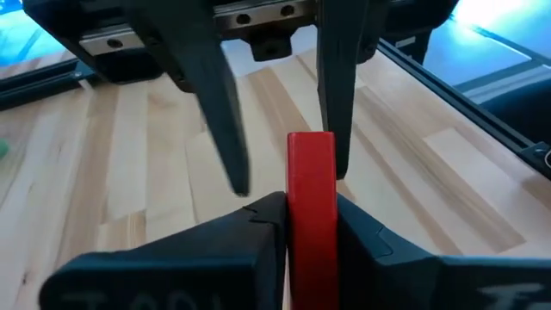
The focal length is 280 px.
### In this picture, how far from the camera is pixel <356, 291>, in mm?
67 millimeters

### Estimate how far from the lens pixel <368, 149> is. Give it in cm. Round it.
27 centimeters

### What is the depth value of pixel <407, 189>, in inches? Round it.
9 inches

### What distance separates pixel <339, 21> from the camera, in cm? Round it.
10 centimeters

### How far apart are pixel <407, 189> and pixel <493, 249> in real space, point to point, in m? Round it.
0.07 meters

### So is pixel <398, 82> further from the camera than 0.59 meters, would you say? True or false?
false

